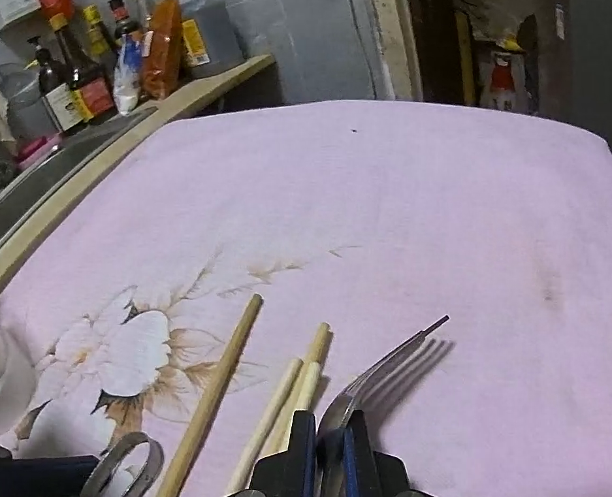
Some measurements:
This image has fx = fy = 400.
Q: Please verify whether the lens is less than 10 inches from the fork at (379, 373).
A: yes
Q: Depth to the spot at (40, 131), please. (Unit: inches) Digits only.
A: 30.8
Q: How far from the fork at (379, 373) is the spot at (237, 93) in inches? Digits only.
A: 30.7
